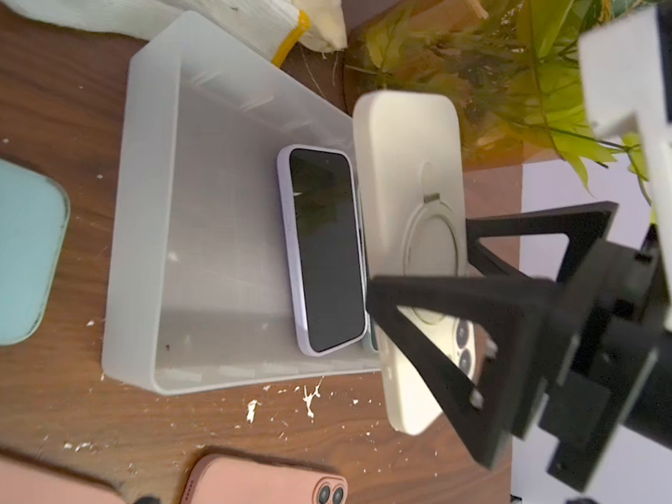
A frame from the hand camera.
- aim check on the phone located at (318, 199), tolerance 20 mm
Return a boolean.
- False
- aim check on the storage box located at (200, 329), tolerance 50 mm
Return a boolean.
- False
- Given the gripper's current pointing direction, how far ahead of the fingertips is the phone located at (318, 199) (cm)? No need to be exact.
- About 26 cm.
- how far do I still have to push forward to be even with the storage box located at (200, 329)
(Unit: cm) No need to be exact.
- About 16 cm.
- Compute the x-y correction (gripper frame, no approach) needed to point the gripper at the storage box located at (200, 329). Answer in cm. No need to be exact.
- 10 cm left and 7 cm down.
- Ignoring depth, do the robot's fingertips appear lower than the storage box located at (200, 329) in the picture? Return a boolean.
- True.
